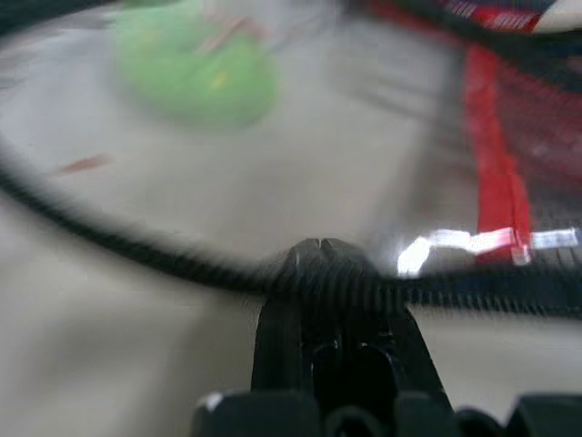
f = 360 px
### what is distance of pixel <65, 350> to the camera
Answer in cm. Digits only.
9

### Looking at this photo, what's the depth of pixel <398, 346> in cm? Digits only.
6

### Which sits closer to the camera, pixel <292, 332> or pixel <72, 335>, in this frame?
pixel <292, 332>

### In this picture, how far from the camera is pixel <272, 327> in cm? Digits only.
6

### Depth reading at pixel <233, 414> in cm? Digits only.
5

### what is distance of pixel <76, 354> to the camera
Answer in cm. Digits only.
9

